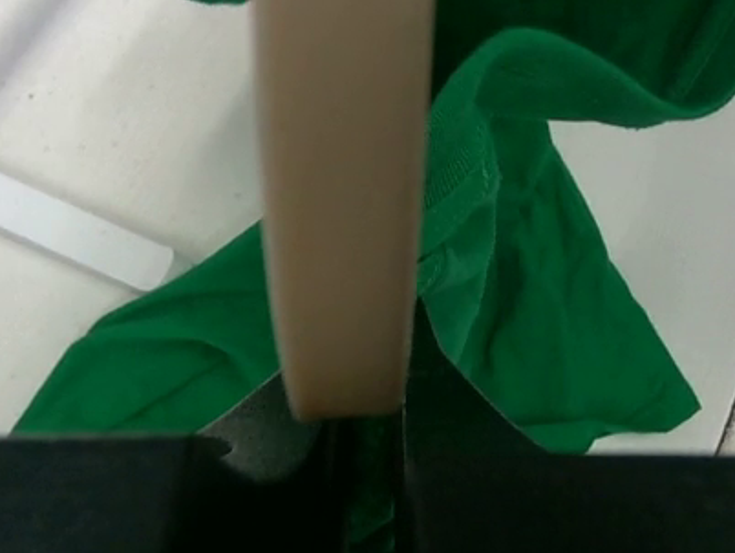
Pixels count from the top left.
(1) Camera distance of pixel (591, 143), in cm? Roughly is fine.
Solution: Approximately 46 cm.
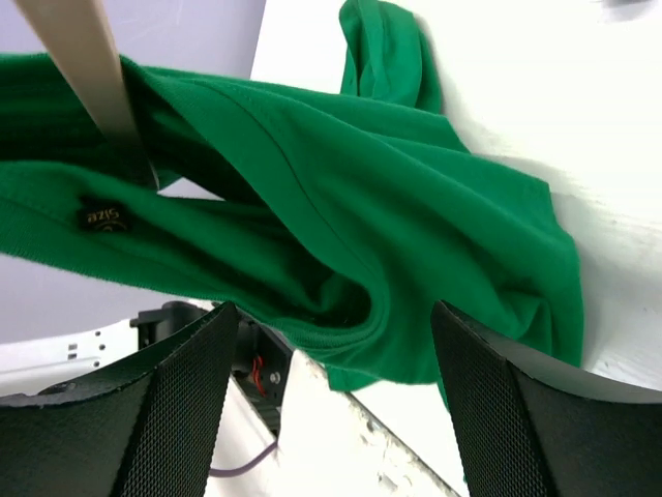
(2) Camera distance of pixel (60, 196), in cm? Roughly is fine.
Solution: Approximately 14 cm.
